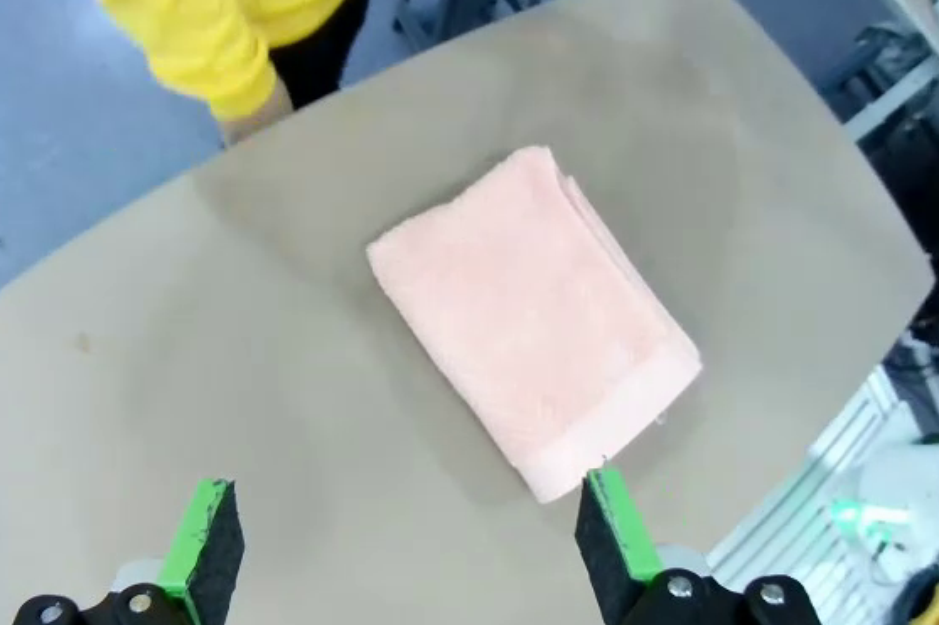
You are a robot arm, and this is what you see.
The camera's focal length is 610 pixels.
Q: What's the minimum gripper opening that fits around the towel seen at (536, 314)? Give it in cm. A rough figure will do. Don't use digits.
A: Twenty-five centimetres
